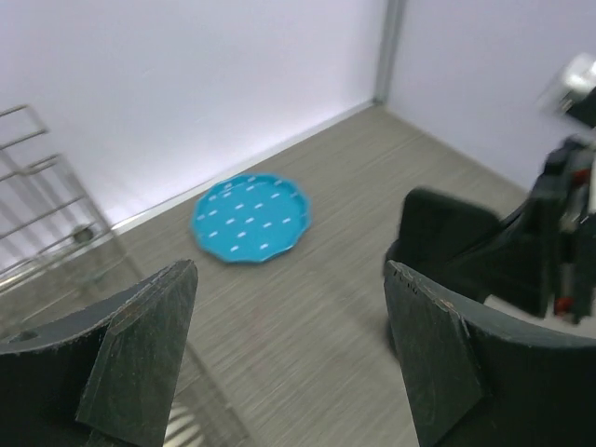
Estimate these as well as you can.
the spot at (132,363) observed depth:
9.0 cm
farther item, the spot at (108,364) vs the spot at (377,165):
the spot at (377,165)
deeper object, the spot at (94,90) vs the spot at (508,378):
the spot at (94,90)
